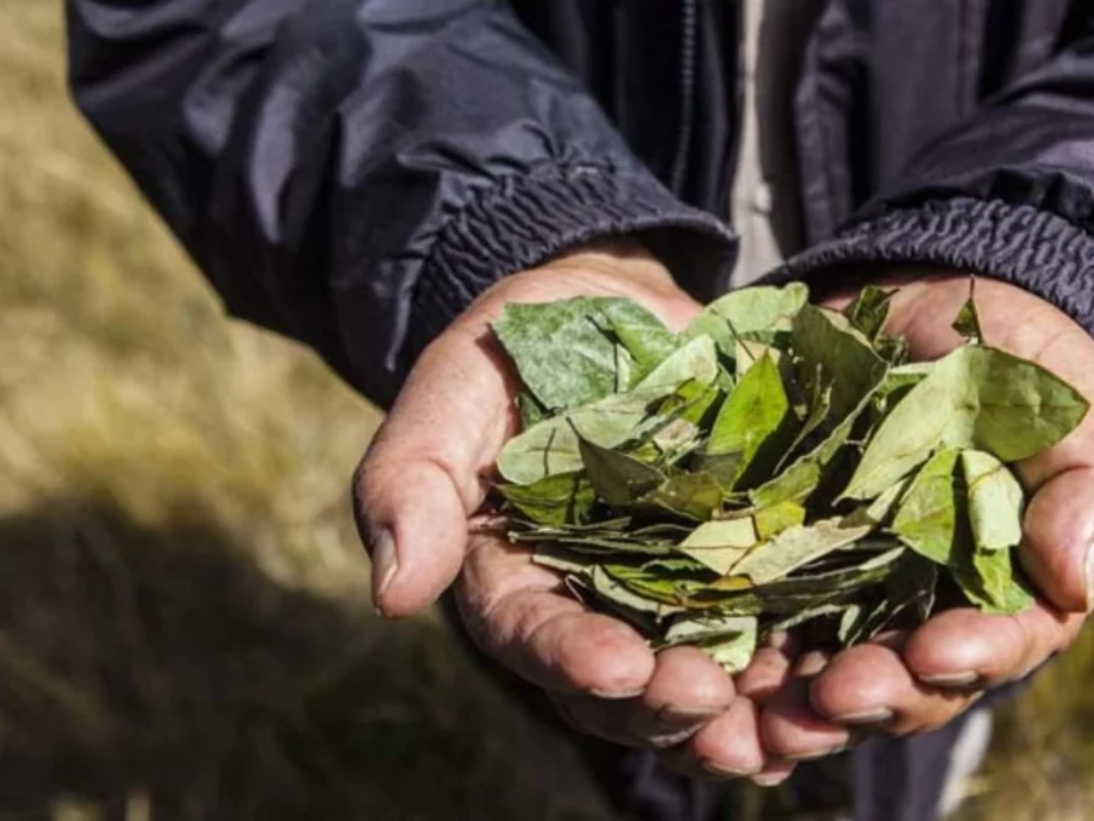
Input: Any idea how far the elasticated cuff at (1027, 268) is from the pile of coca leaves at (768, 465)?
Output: 90 mm
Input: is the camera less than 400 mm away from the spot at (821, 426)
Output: no
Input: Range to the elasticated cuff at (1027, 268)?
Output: 699 mm
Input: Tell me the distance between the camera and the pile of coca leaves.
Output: 704 mm
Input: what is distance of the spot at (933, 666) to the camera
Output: 633 mm
